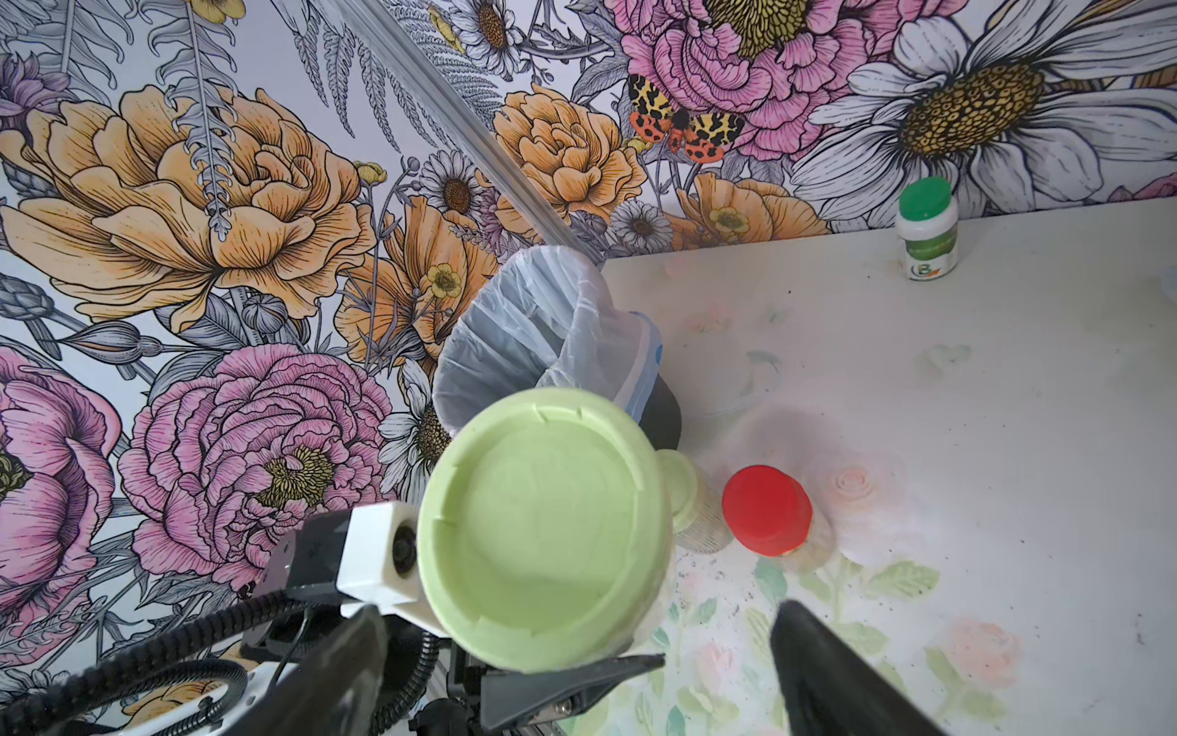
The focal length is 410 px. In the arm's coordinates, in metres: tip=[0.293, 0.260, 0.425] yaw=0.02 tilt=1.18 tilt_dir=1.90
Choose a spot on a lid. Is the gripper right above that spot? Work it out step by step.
Lid: at (540, 528)
Where the gripper would land: (613, 627)
Offset right in the picture ≈ -0.016 m
Offset up in the picture ≈ 0.023 m
Picture right, in the arm's axes = (cos(yaw), sin(yaw)) = (cos(0.02), sin(0.02)) = (1.000, 0.020)
Picture up, in the arm's axes = (-sin(yaw), cos(yaw)) = (-0.020, 1.000)
Move = offset right × picture right + offset up × picture up = -0.016 × (1.000, 0.020) + 0.023 × (-0.020, 1.000) = (-0.016, 0.023) m
Target = tip + move = (0.293, 0.260) + (-0.016, 0.023) = (0.277, 0.283) m
Length of the move = √((-0.016)² + 0.023²) = 0.028 m
Lined up (within 0.02 m)? 0.028 ≥ 0.02, so no
